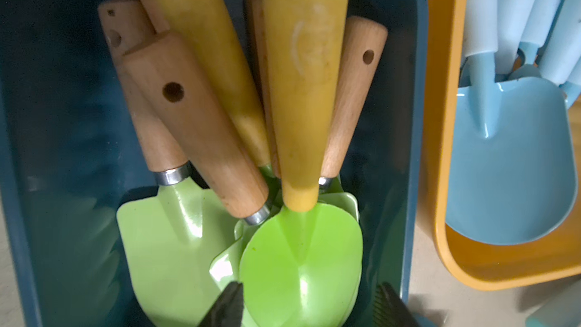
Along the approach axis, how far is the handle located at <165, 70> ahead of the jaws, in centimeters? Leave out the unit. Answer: 3.1
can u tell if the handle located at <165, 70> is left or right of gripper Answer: left
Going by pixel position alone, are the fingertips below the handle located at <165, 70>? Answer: yes
